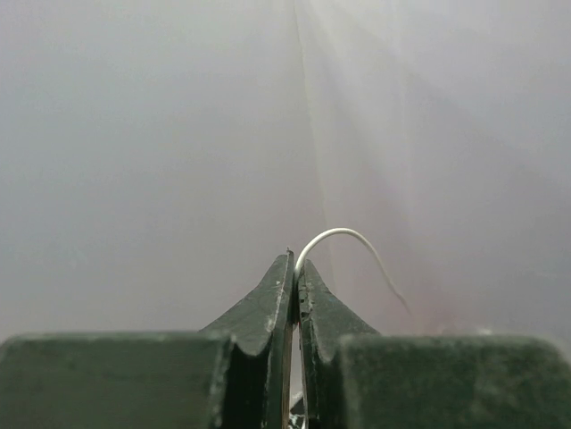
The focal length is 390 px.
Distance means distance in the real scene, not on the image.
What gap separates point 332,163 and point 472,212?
328 millimetres

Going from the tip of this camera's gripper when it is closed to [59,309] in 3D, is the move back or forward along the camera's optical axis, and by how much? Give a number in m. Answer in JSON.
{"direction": "forward", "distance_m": 0.437}

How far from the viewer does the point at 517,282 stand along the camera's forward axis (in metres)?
0.678

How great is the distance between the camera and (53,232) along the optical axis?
0.575 meters

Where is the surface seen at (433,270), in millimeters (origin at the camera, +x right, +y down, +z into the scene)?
(311, 117, 796)

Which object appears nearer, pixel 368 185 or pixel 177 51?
pixel 177 51

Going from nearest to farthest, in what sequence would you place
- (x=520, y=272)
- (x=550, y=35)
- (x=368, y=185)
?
(x=550, y=35) → (x=520, y=272) → (x=368, y=185)

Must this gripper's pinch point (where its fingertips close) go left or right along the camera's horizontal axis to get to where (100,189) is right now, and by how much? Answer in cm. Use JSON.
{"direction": "left", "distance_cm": 29.3}

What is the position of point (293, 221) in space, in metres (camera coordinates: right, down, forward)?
(0.021, 0.016, 0.896)

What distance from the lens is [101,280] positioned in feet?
2.047

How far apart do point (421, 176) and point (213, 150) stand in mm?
405

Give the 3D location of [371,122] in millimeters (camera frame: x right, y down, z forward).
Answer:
(177, -187, 785)

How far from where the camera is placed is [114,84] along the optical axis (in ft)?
2.032

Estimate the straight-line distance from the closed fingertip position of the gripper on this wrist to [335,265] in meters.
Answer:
0.871

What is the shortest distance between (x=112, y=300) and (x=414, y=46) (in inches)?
26.50

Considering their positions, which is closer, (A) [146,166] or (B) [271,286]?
(B) [271,286]

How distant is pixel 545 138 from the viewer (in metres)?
0.577

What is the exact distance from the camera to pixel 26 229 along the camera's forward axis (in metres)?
0.552

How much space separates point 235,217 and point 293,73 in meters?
0.347

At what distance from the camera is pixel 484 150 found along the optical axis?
646 mm

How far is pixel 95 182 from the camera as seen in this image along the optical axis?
0.609m

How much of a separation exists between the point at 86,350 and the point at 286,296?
0.071m

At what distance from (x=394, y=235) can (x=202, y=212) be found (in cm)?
41.0

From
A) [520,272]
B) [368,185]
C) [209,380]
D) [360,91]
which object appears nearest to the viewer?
[209,380]

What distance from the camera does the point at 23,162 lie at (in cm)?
54.6

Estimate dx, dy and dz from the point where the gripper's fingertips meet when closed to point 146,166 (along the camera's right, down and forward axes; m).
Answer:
(-0.237, -0.100, 0.512)

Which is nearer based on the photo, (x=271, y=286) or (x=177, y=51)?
(x=271, y=286)
